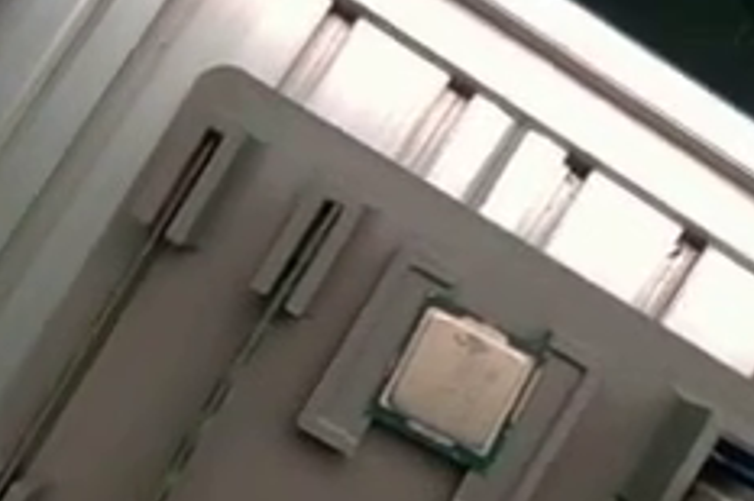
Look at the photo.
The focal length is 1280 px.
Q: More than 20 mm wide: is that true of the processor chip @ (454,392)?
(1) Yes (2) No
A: (1) Yes
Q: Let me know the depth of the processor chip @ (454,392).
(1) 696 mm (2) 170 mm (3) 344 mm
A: (3) 344 mm
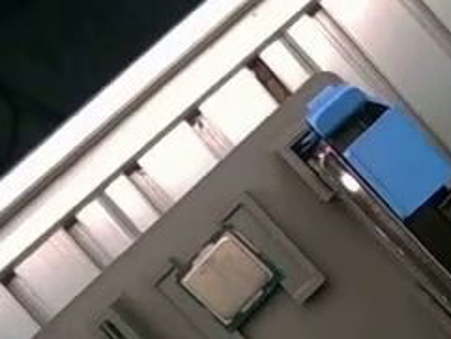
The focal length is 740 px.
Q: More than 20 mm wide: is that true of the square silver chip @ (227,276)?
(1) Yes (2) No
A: (1) Yes
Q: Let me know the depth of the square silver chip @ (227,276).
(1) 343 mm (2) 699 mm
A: (1) 343 mm
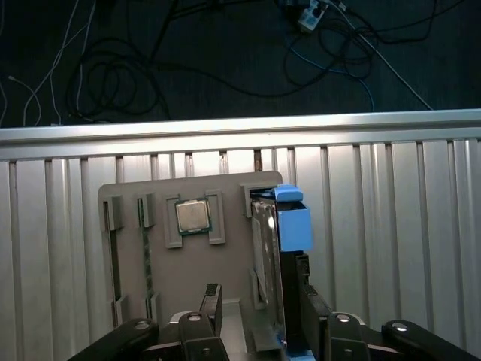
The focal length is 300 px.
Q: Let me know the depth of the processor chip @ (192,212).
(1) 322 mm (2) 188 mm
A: (1) 322 mm
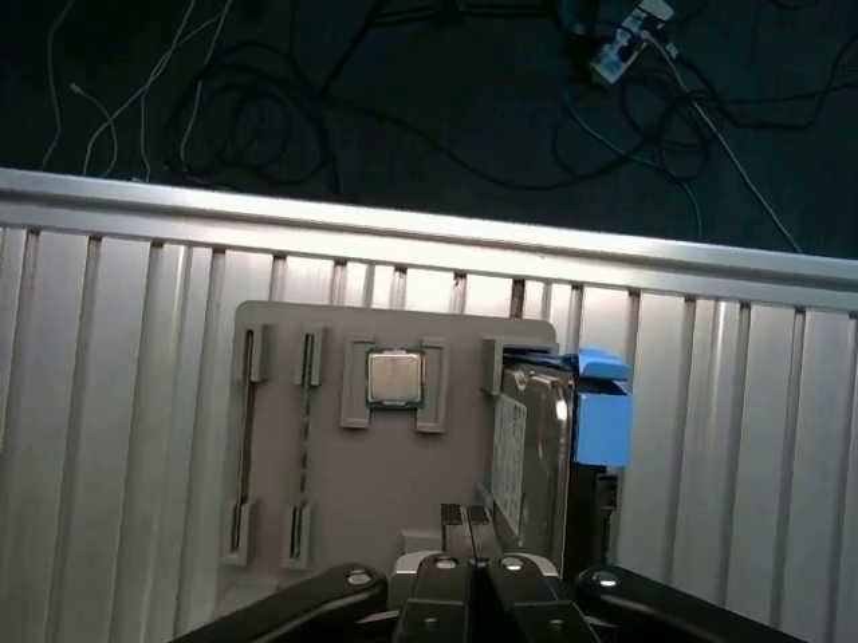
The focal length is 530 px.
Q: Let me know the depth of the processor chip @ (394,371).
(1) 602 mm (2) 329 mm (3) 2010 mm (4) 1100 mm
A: (2) 329 mm
